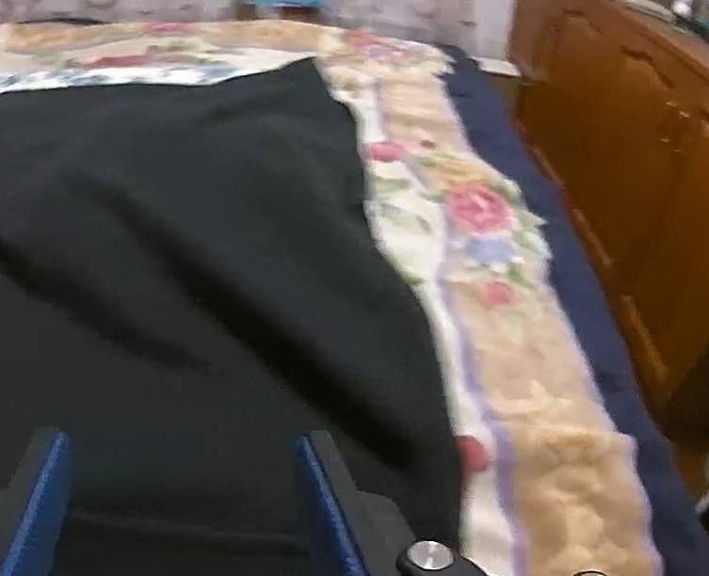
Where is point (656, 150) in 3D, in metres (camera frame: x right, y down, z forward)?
(0.764, -0.320, 1.256)

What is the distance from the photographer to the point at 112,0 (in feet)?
6.247

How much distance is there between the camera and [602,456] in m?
0.528

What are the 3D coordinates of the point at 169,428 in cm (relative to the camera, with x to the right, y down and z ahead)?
(-5.7, 4.4, 17.1)

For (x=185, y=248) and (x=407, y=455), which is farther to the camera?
(x=185, y=248)

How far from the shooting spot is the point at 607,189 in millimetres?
1510

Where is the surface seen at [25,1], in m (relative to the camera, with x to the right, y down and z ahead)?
(-1.227, -1.176, 1.832)

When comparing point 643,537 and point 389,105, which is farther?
point 389,105

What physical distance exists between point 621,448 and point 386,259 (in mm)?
453

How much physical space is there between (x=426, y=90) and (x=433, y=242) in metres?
0.576

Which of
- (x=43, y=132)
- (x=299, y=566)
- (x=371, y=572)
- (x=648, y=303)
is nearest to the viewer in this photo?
(x=371, y=572)

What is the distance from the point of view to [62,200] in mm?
235

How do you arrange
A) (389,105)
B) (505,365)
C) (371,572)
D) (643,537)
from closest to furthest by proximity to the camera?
(371,572) → (643,537) → (505,365) → (389,105)

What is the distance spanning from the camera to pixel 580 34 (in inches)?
62.84

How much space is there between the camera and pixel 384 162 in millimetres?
936

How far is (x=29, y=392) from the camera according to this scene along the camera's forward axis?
0.593ft

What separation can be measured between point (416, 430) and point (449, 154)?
2.891 feet

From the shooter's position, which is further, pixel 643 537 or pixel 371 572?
pixel 643 537

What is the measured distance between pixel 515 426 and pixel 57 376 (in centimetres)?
46.5

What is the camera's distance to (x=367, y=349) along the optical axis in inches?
7.23

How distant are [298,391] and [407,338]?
39 millimetres

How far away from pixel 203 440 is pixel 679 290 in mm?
1288

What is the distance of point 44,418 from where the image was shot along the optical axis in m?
0.172
